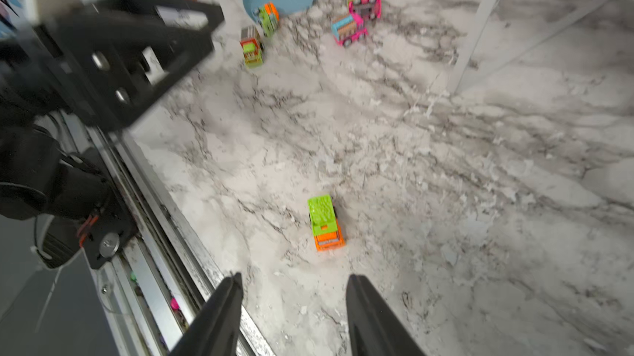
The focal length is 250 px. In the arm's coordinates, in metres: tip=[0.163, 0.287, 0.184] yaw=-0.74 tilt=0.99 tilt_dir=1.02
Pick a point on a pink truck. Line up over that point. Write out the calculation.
Pink truck: at (350, 31)
Spot straight below the gripper: (335, 295)
Gap right in the image ~ 0.049 m
Gap up in the image ~ 0.311 m
Image right, in the arm's axes = (cos(yaw), sin(yaw)) = (cos(-0.74), sin(-0.74)) = (0.738, -0.674)
Image up, in the arm's axes = (-sin(yaw), cos(yaw)) = (0.674, 0.738)
Move = gap right * image right + gap up * image up = 0.049 * (0.738, -0.674) + 0.311 * (0.674, 0.738) = (0.246, 0.196) m
Target = tip + move = (0.163, 0.287) + (0.246, 0.196) = (0.409, 0.483) m
Length of the move = sqrt(0.246**2 + 0.196**2) = 0.315 m
Lined up to begin with (within 0.02 m)? 0.315 >= 0.02, so no
